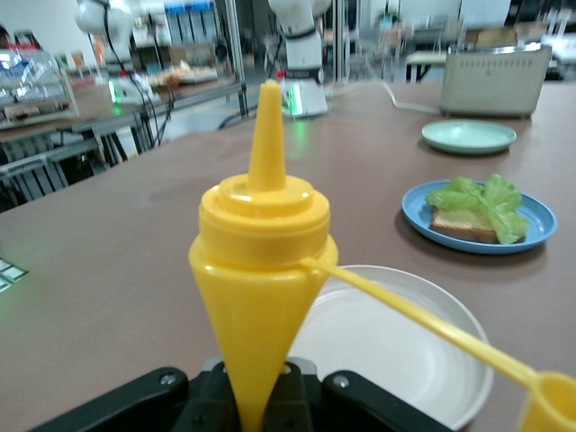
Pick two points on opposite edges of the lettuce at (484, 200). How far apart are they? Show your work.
True size ~ 12.7 cm
Endpoints: (450, 182), (529, 224)
Size in pixels = sqrt((529 - 450)**2 + (224 - 182)**2) = 89 px
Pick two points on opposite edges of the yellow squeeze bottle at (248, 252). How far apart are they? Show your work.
True size ~ 3.6 cm
Endpoints: (199, 230), (321, 284)
Size in pixels = sqrt((321 - 199)**2 + (284 - 230)**2) = 133 px
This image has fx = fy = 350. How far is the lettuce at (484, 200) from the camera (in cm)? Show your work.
Depth = focal length * true size / size in pixels = 350 * 12.7 / 89 = 49.9 cm
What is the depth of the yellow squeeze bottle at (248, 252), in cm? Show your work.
Depth = focal length * true size / size in pixels = 350 * 3.6 / 133 = 9.5 cm
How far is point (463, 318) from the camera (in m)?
0.33
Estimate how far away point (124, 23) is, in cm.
155.1
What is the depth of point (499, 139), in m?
0.79
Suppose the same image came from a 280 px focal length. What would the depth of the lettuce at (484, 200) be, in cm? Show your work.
Depth = focal length * true size / size in pixels = 280 * 12.7 / 89 = 40.0 cm
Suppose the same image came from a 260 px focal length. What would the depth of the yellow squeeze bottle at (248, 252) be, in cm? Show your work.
Depth = focal length * true size / size in pixels = 260 * 3.6 / 133 = 7.0 cm
